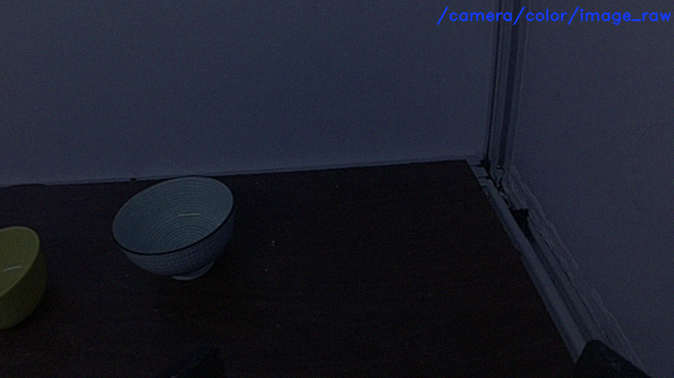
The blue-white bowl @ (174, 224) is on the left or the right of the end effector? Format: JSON {"estimate": "left"}
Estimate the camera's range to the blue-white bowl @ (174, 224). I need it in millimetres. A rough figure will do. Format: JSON {"estimate_mm": 341}
